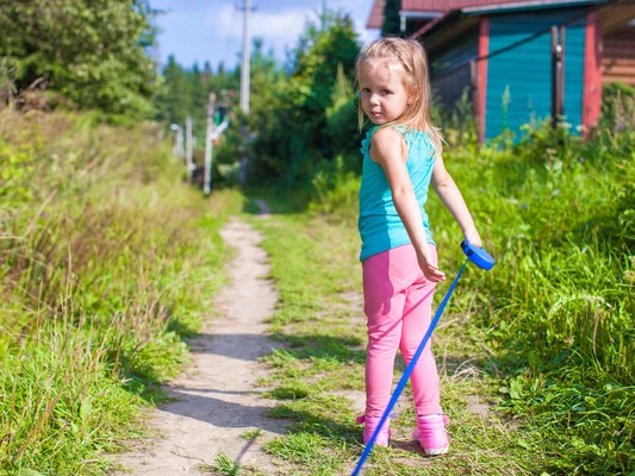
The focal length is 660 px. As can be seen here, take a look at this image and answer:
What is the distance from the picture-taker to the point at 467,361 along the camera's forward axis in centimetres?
338

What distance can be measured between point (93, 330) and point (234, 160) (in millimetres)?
28867

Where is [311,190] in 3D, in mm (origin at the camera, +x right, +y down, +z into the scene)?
(-125, -977, 13688)

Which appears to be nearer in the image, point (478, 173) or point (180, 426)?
point (180, 426)

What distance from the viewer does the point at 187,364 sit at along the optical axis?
148 inches

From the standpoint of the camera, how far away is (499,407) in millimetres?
2865

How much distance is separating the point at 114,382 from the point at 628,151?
14.4ft

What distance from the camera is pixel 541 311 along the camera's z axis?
3533 millimetres

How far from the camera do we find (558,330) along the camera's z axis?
3.30m

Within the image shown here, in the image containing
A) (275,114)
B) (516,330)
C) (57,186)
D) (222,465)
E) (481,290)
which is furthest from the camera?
(275,114)

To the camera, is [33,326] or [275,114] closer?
[33,326]

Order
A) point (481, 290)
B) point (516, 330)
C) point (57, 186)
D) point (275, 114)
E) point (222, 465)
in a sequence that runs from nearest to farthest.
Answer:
1. point (222, 465)
2. point (516, 330)
3. point (481, 290)
4. point (57, 186)
5. point (275, 114)

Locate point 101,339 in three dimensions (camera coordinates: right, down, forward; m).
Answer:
(-1.16, 0.55, 3.54)

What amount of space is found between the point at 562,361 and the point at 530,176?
9.29 feet

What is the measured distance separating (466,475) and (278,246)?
229 inches

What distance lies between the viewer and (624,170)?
4509 mm

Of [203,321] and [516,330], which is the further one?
[203,321]

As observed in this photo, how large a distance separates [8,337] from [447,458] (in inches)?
96.1

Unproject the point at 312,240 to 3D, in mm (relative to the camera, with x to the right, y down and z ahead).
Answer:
(-61, 37, 8266)

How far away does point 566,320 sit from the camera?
3.25 m

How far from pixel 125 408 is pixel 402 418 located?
1205 mm

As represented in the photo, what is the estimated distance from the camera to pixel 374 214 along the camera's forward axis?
2.60 metres

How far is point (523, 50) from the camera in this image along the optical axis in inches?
581
